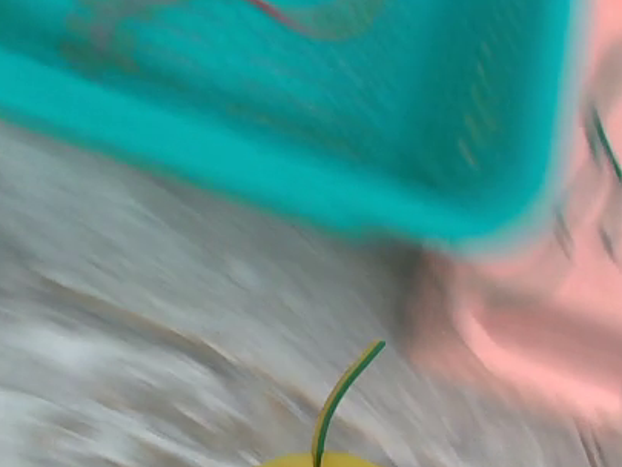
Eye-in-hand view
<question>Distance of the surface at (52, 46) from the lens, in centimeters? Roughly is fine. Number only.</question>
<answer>29</answer>
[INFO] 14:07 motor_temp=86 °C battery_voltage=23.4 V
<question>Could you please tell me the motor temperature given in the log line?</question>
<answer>It is 86 °C.</answer>
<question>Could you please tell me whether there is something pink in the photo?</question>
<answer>Yes, there is something pink on the right side.</answer>
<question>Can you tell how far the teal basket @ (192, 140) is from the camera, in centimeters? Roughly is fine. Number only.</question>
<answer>17</answer>
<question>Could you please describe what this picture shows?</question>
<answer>A blurry close view shows a teal container and a pink one on a streaky grey surface, with a thin curved green and yellow piece above a rounded yellow shape at the bottom edge.</answer>
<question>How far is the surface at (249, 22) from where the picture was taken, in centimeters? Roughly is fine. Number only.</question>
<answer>32</answer>
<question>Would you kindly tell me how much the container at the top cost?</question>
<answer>Sorry, the photo can't show its price.</answer>
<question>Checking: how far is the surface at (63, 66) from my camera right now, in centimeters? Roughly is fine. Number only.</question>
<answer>29</answer>
